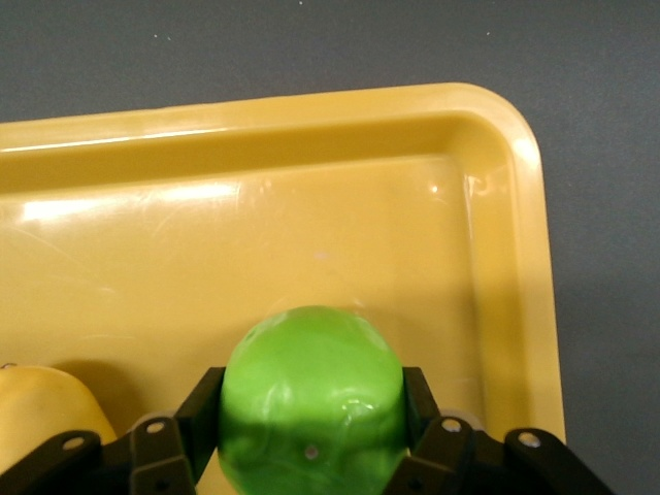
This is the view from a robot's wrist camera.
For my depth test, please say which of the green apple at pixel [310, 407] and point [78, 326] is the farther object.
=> point [78, 326]
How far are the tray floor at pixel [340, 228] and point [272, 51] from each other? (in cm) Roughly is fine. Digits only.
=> 9
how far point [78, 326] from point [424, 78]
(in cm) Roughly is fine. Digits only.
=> 21
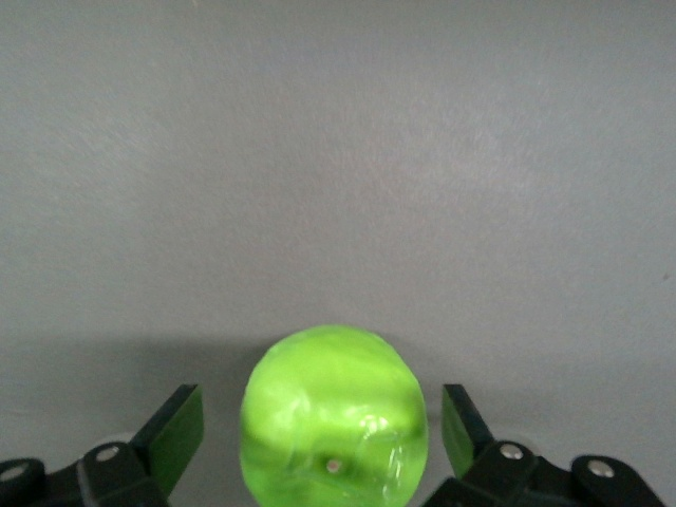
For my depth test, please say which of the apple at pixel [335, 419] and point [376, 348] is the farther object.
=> point [376, 348]
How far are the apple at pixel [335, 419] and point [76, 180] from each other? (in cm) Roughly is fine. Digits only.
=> 17
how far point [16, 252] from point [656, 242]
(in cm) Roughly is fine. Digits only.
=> 32
